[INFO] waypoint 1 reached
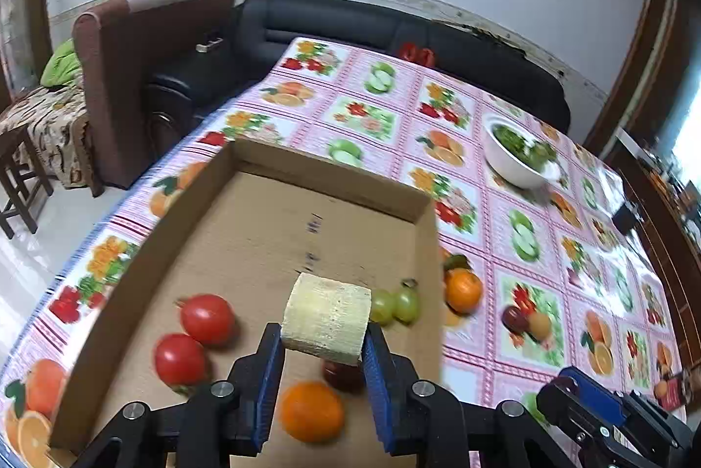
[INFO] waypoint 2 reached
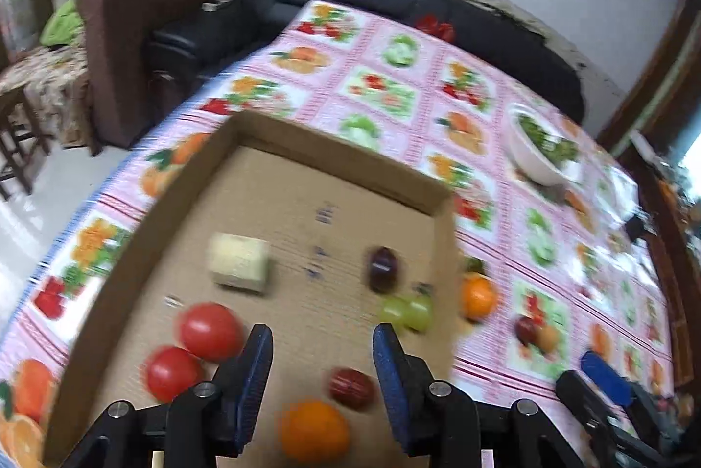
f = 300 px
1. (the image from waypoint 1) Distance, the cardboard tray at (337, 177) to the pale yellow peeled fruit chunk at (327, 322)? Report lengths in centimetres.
19.4cm
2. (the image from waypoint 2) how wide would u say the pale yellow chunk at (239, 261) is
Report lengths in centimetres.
3.3cm
